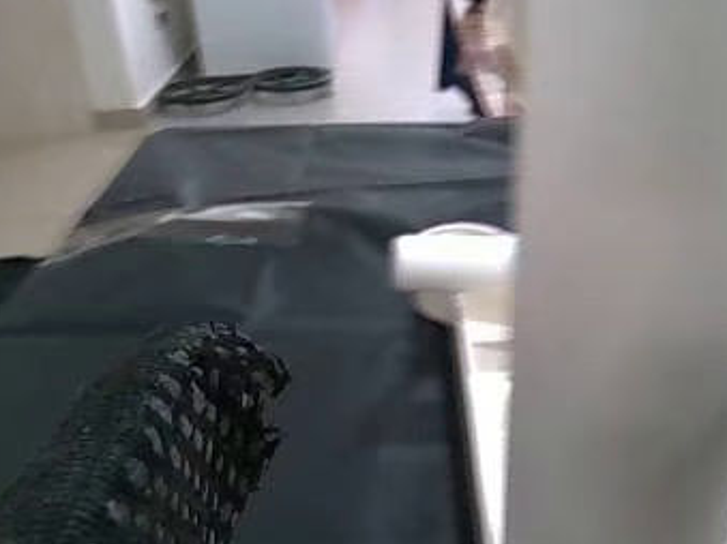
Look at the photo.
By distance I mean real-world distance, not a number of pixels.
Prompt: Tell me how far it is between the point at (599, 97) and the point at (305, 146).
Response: roughly 68.7 cm

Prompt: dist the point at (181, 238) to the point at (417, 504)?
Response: roughly 31.1 cm

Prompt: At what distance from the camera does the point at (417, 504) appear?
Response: roughly 35.5 cm

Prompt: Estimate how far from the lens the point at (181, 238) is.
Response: roughly 60.2 cm

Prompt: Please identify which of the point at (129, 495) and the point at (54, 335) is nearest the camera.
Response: the point at (129, 495)

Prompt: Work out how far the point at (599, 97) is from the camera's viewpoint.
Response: roughly 8.5 cm

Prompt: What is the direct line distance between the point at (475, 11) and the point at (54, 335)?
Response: roughly 89.8 cm

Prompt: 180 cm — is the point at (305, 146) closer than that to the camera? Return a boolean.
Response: true

